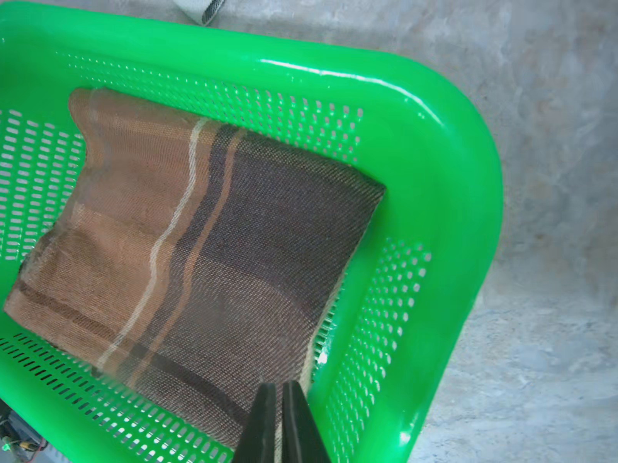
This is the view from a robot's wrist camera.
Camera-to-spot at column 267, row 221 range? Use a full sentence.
From the lens, the spot at column 267, row 221 is about 19.4 cm away.
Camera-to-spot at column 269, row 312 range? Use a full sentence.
From the lens, the spot at column 269, row 312 is about 18.0 cm away.
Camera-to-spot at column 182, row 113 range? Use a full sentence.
From the lens, the spot at column 182, row 113 is about 19.0 cm away.
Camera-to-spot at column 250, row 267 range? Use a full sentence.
From the lens, the spot at column 250, row 267 is about 19.0 cm away.
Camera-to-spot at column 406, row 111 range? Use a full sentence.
From the lens, the spot at column 406, row 111 is about 12.1 cm away.
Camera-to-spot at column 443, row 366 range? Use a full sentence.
From the lens, the spot at column 443, row 366 is about 12.3 cm away.
